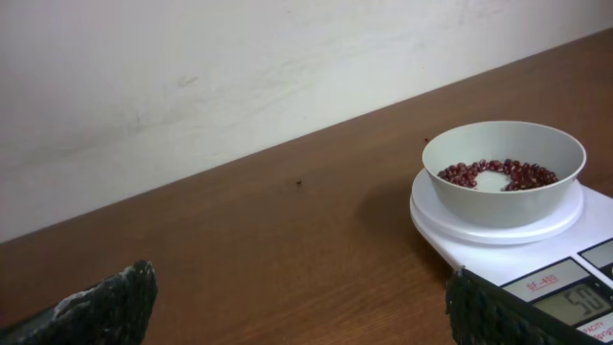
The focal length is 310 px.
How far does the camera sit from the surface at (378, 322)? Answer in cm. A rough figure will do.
Roughly 26cm.
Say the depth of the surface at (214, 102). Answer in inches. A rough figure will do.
Roughly 23in.
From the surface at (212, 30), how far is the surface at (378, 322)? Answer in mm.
Roughly 505mm.
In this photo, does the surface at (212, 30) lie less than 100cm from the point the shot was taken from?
Yes.
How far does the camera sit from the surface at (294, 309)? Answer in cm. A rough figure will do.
Roughly 29cm.
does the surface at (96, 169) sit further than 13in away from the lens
Yes.
